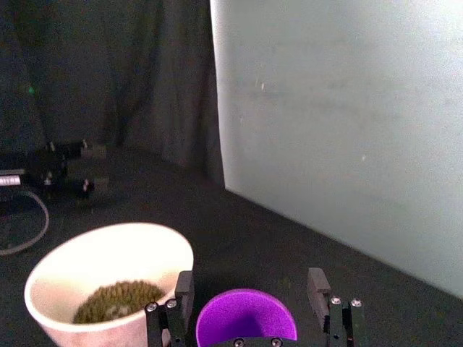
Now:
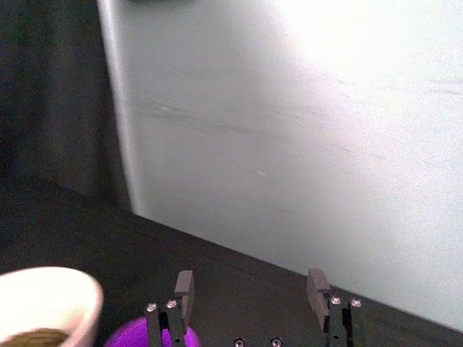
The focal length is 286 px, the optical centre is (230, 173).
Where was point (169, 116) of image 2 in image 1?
[266, 94]
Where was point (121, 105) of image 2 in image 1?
[221, 83]
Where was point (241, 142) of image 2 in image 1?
[343, 123]
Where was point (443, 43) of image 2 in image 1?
out of view
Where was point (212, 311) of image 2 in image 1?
[300, 296]
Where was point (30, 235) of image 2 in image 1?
[137, 197]
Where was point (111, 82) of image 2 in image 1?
[213, 60]
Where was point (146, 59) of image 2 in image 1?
[247, 36]
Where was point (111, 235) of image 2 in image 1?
[204, 205]
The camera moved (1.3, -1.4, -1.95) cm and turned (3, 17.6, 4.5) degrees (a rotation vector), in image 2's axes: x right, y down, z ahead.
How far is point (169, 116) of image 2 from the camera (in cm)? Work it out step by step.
In image 1: (266, 94)
Lens distortion: small
With the camera's turn undone = (266, 94) rotated by (-3, -17.6, -4.5) degrees = (172, 110)
Disparity in y = 110 - 116 = -6 px, too small to triangulate
Depth by eye ≈ 84.4 cm
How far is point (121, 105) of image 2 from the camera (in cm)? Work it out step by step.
In image 1: (221, 83)
Lens distortion: small
With the camera's turn undone = (221, 83) rotated by (-3, -17.6, -4.5) degrees = (123, 99)
Disparity in y = 99 - 105 = -6 px, too small to triangulate
Depth by eye ≈ 92.8 cm
